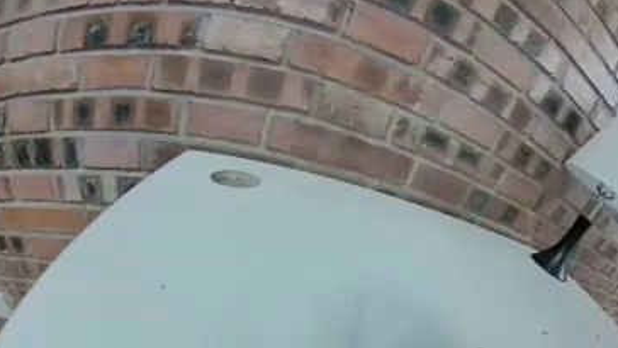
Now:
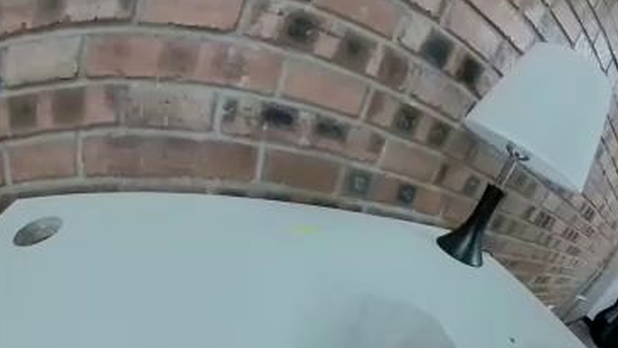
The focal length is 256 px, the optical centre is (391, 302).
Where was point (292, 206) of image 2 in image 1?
[430, 211]
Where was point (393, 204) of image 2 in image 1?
[498, 222]
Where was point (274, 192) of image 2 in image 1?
[416, 197]
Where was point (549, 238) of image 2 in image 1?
[613, 270]
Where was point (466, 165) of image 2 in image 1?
[558, 197]
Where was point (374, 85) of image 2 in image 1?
[505, 127]
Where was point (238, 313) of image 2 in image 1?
[439, 275]
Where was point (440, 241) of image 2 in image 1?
[534, 257]
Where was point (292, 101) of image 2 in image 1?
[447, 129]
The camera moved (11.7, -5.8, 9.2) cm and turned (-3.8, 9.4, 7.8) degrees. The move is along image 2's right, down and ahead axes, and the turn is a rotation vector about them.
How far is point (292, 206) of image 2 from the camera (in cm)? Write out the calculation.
In image 1: (430, 211)
Lens distortion: too large to triangulate
Depth ≈ 34.8 cm
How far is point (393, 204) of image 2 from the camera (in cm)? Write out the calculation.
In image 1: (498, 222)
Lens distortion: too large to triangulate
Depth ≈ 45.6 cm
